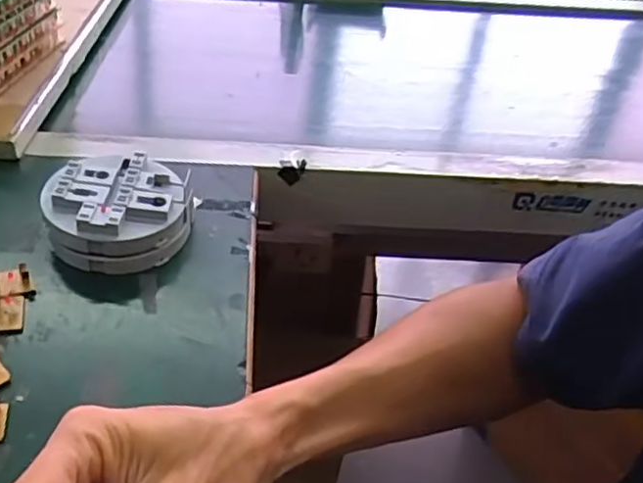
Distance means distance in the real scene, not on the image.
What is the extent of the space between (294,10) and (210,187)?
1.422ft

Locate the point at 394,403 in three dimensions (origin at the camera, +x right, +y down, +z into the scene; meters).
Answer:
(0.038, 0.086, 0.347)

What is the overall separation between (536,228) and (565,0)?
1.721ft

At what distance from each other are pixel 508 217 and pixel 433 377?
0.300 m

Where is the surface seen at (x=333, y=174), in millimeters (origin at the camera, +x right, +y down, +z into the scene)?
(9, -57, 583)

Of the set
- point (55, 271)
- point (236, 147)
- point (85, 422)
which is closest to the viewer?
point (85, 422)

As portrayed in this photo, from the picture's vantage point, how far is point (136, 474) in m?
0.238

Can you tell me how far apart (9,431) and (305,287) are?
0.559m

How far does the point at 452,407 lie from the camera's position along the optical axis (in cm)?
37.3

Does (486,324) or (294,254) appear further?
(294,254)

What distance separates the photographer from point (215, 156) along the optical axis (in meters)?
0.586

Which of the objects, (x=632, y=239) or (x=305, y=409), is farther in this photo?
(x=632, y=239)

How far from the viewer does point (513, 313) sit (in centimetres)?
39.2

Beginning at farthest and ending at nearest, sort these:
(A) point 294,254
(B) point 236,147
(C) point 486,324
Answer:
(A) point 294,254
(B) point 236,147
(C) point 486,324

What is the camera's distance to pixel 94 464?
0.231 m

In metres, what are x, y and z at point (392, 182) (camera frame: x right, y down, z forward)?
(0.061, -0.050, 0.591)

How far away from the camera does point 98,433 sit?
0.775ft

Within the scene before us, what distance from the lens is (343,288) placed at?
0.903 meters

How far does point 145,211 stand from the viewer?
0.455 metres

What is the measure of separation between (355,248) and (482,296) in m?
0.492

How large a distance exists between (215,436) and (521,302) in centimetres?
21.4

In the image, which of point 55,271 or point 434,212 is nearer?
point 55,271

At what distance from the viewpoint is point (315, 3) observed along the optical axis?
3.034ft
